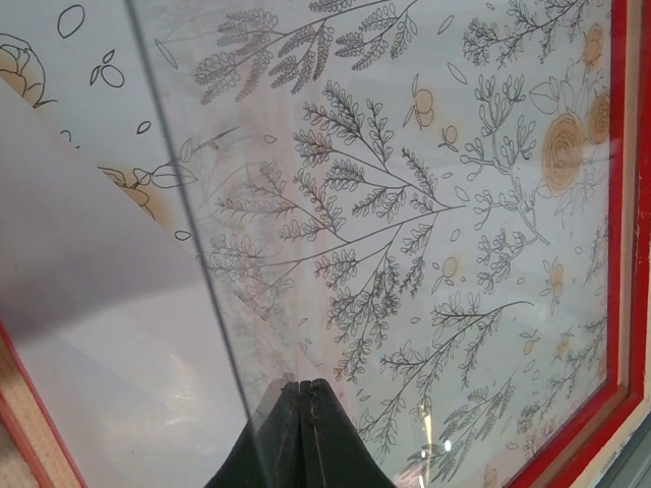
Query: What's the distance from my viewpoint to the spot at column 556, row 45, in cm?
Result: 21.3 cm
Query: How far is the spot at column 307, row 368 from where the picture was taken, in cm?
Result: 15.4 cm
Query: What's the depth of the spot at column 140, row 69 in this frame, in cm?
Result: 10.5 cm
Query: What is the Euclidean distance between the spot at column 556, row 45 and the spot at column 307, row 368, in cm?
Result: 18.8 cm
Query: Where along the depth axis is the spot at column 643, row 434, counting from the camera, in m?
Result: 0.380 m
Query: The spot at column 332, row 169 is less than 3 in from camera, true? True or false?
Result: false
